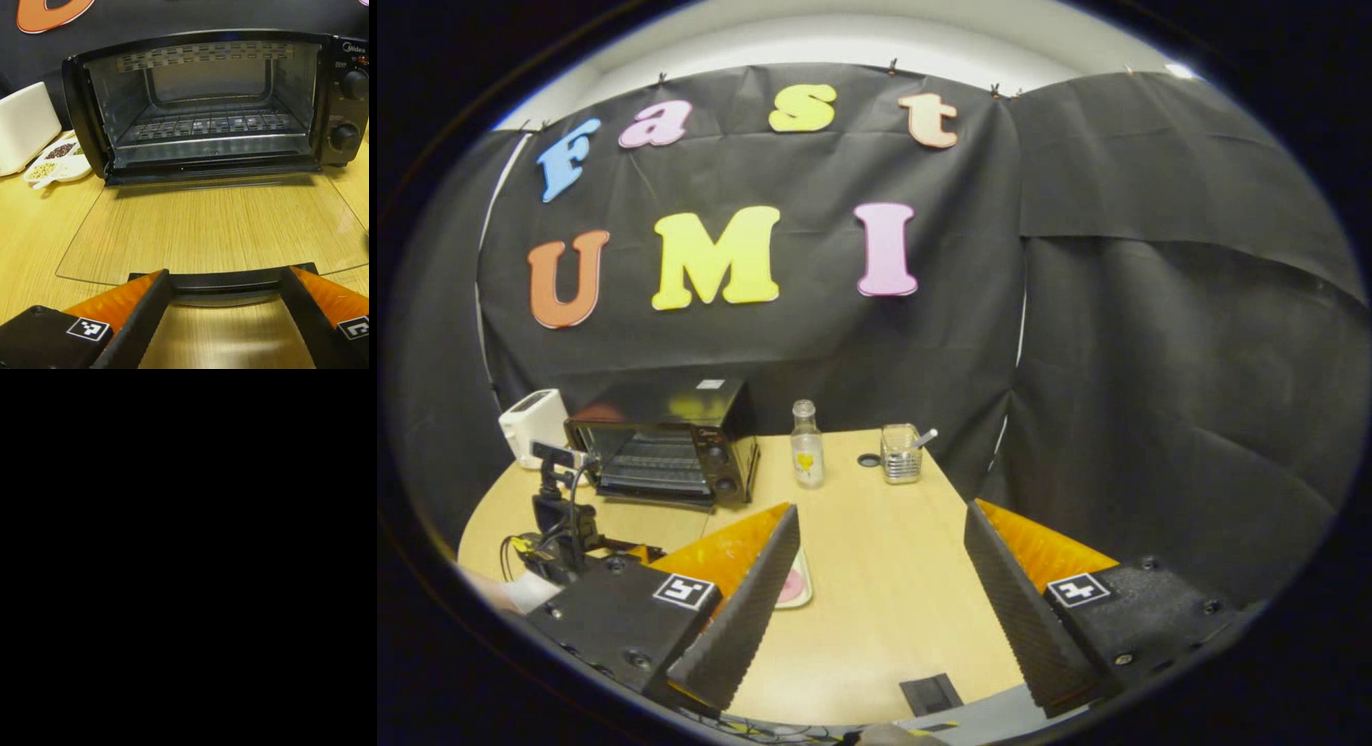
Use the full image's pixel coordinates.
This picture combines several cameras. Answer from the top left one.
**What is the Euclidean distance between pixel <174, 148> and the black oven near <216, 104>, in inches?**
6.6 in.

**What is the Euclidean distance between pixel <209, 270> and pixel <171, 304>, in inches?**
1.8 in.

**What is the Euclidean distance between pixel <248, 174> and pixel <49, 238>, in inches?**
10.1 in.

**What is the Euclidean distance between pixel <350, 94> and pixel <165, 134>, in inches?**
9.2 in.

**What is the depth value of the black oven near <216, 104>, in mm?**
394 mm.

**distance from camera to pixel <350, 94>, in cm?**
17.7 cm.

